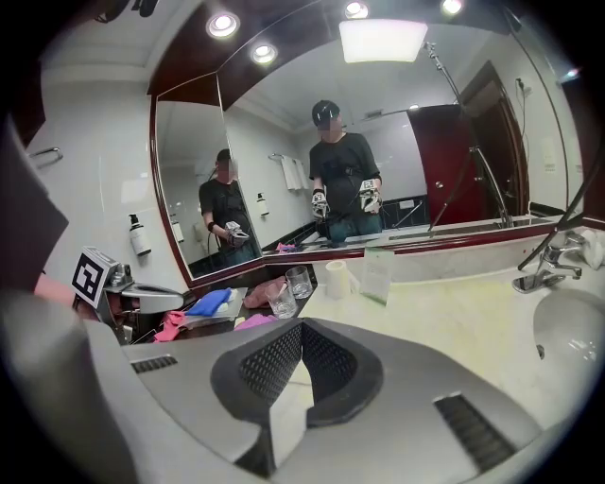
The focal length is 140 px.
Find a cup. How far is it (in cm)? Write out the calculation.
Location: (276, 298)
Opposite edges: (270, 304), (293, 296)
Size in the image = sqrt((293 - 270)**2 + (304 - 296)**2) = 24 px
True size ~ 7.2 cm
Distance = focal length * true size / size in the image = 140 * 7.2 / 24 = 42.0 cm
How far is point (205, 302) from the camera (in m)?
0.447
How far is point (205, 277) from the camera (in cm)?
57.2
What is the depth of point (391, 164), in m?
1.733
